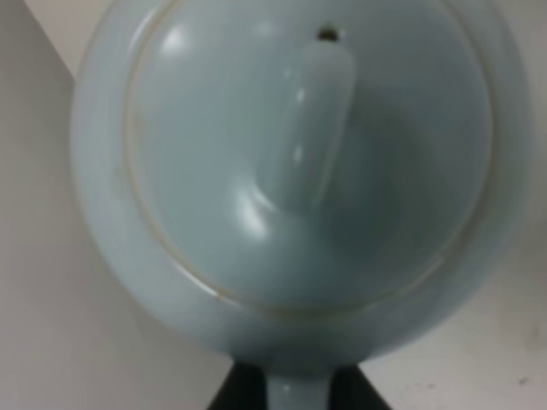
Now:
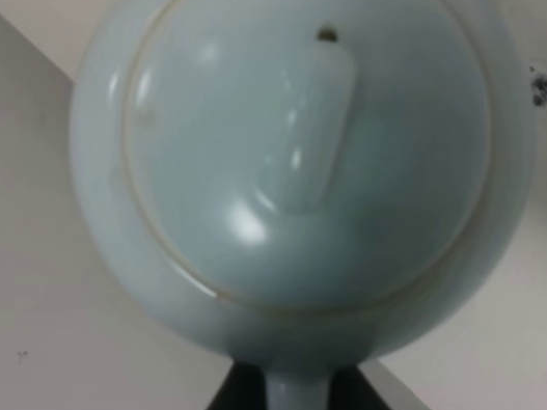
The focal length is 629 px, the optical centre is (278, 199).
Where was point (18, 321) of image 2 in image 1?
out of view
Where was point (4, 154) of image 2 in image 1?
out of view
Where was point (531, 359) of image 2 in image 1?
[389, 371]
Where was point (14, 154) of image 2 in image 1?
out of view
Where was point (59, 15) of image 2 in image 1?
out of view
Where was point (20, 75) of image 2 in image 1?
out of view
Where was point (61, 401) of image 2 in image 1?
out of view
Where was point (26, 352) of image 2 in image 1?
out of view
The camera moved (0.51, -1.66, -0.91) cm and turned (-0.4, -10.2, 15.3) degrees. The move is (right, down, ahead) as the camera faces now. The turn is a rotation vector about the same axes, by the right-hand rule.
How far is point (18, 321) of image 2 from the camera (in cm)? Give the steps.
In image 1: out of view, so can't triangulate
Depth: about 32.2 cm
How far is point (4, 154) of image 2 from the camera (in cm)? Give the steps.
In image 1: out of view, so can't triangulate
Depth: about 36.4 cm
